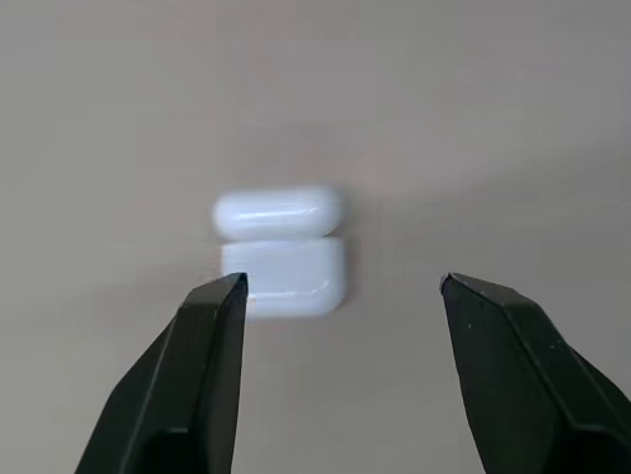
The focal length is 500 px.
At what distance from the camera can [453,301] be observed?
98mm

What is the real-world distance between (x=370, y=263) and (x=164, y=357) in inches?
5.45

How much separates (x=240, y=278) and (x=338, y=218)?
104 mm

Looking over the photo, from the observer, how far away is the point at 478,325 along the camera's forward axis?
0.09 meters

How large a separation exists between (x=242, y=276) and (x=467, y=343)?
0.04 m

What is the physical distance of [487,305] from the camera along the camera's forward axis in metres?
0.08

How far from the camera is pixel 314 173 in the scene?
20.9cm

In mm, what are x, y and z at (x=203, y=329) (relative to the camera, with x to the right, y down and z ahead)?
(-16, 13, 70)

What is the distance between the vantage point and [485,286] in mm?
89

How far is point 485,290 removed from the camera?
8.7 cm

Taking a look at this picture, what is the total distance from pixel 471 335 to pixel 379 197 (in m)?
0.12

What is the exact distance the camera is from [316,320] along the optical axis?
7.50 inches

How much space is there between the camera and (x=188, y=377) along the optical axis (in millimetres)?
63

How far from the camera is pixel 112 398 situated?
6.3 cm

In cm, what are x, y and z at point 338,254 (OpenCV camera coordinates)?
(0.9, 0.7, 19.5)

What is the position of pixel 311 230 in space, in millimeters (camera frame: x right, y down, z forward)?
(-2, -2, 191)

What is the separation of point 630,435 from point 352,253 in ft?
0.47
